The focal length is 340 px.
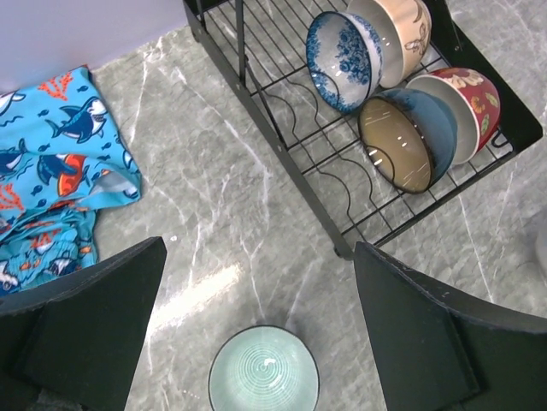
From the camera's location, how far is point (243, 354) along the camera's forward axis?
37.3 centimetres

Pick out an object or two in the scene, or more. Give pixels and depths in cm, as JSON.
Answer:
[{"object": "rack", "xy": [291, 167], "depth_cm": 39.6}, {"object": "blue shark-print cloth", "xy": [59, 163], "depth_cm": 40.6}]

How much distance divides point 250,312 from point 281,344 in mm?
63

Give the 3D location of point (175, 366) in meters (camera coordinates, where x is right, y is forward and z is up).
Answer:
(-0.114, 0.391, -0.186)

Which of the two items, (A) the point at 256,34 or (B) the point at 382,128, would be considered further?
(A) the point at 256,34

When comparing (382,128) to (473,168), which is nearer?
(382,128)

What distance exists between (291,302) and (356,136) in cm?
22.9

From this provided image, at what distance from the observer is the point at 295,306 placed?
1.343ft

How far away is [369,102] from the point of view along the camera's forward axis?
1.222ft

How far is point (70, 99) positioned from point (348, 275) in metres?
0.424

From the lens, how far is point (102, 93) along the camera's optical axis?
46.4cm

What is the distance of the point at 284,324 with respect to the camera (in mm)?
405

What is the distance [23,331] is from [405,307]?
91 mm

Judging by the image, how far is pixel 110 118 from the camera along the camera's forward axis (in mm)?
442

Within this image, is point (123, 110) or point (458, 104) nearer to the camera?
point (458, 104)

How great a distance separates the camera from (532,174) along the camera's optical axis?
457 millimetres

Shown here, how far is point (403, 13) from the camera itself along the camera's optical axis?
363 mm

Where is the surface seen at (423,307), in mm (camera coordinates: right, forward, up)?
(37, 82, -25)
